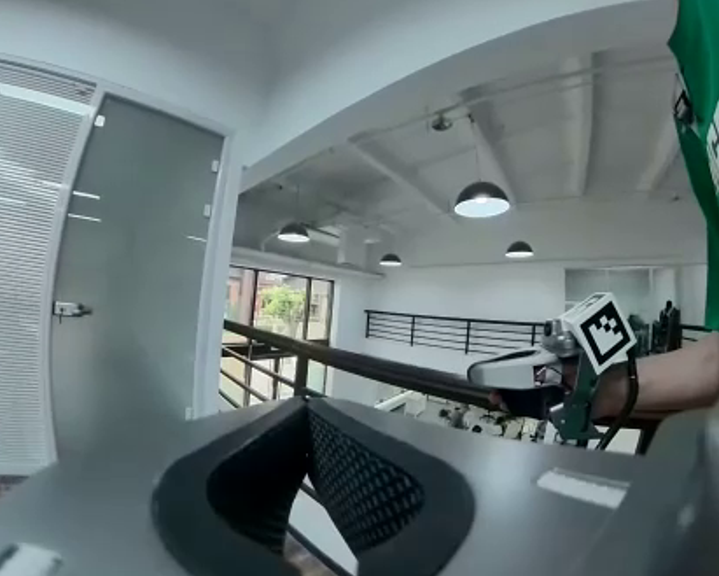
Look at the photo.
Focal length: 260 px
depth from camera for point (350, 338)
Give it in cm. About 783.0 centimeters.
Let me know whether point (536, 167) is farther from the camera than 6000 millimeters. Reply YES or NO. NO.
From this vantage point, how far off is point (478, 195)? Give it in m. About 2.181 meters.
